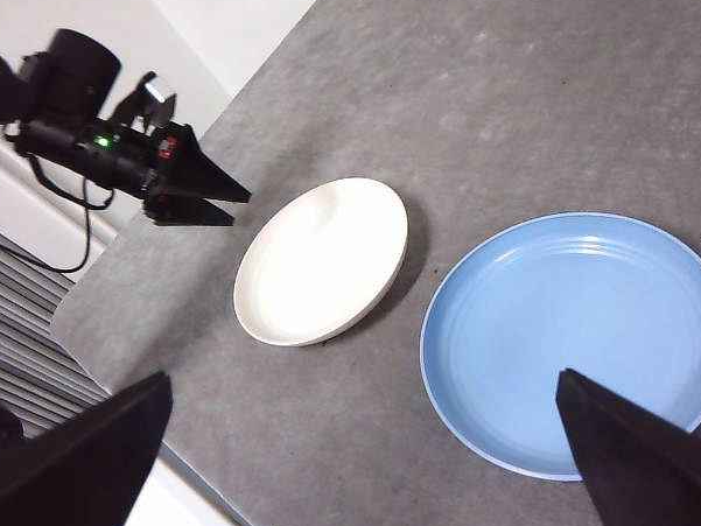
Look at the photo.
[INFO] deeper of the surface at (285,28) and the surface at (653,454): surface at (285,28)
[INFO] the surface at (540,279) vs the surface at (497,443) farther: surface at (540,279)
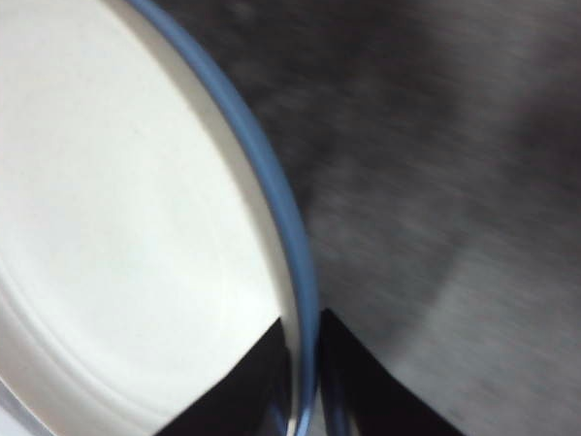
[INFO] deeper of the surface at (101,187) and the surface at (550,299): surface at (101,187)
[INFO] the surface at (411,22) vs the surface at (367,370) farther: surface at (411,22)
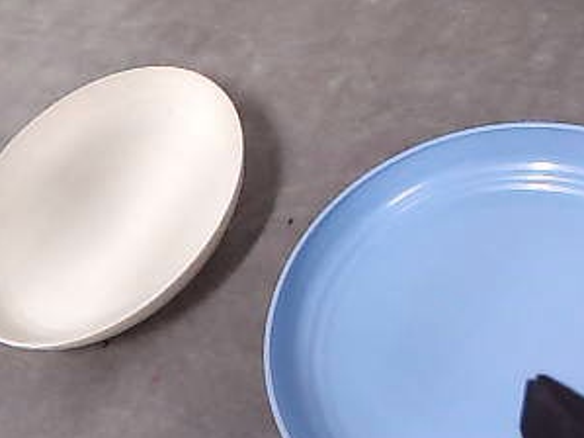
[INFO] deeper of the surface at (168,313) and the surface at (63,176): surface at (63,176)
